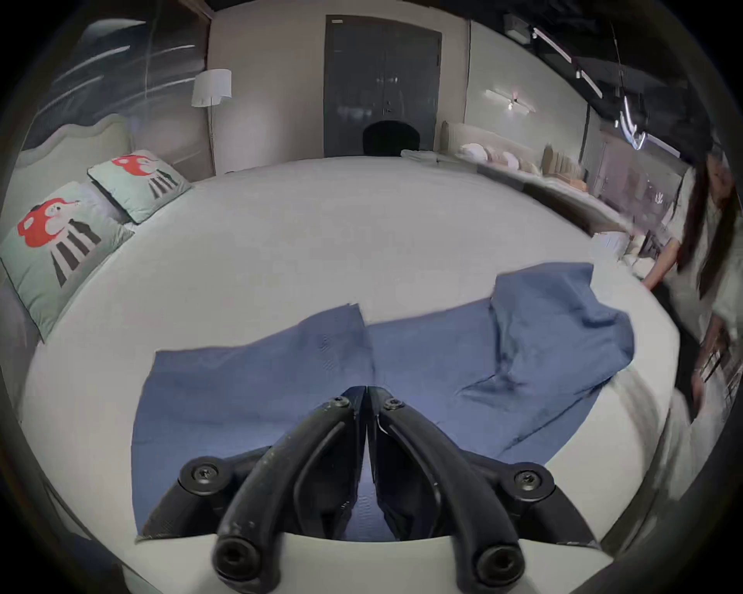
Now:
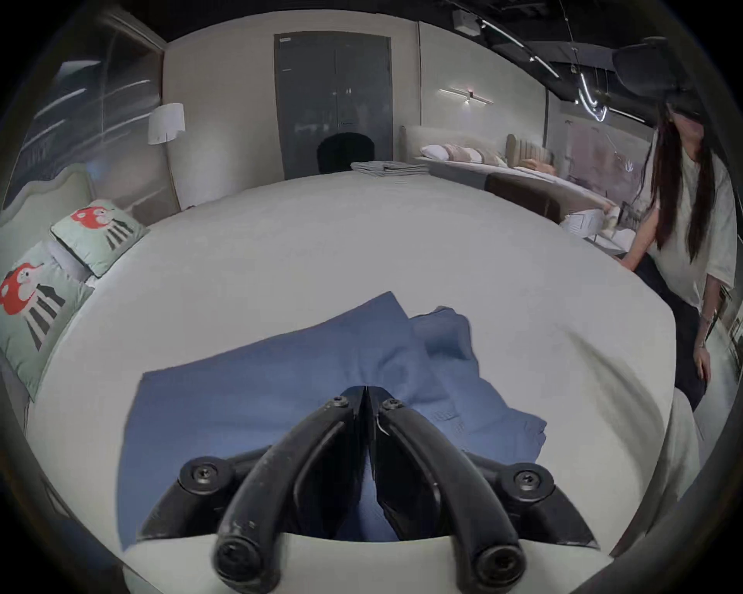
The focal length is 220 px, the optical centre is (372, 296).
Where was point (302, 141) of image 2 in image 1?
[345, 123]
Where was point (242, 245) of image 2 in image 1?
[327, 204]
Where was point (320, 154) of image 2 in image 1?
[365, 138]
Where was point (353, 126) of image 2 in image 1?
[398, 115]
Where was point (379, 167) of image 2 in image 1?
[431, 157]
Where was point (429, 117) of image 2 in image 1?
[472, 117]
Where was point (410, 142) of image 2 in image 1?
[452, 138]
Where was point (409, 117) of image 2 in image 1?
[453, 114]
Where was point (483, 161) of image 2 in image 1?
[520, 168]
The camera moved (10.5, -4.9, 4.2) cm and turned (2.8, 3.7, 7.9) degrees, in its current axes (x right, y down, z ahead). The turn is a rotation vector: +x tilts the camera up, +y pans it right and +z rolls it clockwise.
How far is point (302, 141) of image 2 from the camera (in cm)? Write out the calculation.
Same point in image 1: (345, 123)
Lens distortion: too large to triangulate
Estimated depth: about 209.1 cm
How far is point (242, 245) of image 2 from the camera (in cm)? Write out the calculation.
Same point in image 1: (327, 204)
Lens distortion: too large to triangulate
Estimated depth: about 35.4 cm
